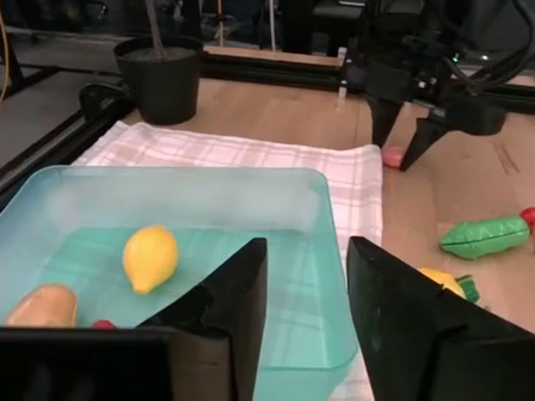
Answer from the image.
Q1. The teal tupperware: how far in front of the fingers, along the direction the hand points?
Options: 0.057 m | 0.111 m | 0.215 m | 0.030 m
A1. 0.215 m

Q2. how far ahead of the gripper tips is the red berry at (533, 215) along its axis
Options: 0.362 m | 0.249 m
A2. 0.249 m

Q3. can u tell if the teal tupperware is left or right of gripper
Options: left | right
A3. left

Q4. lateral offset of the red berry at (533, 215) from the gripper fingers?
Options: 0.245 m to the left | 0.245 m to the right
A4. 0.245 m to the right

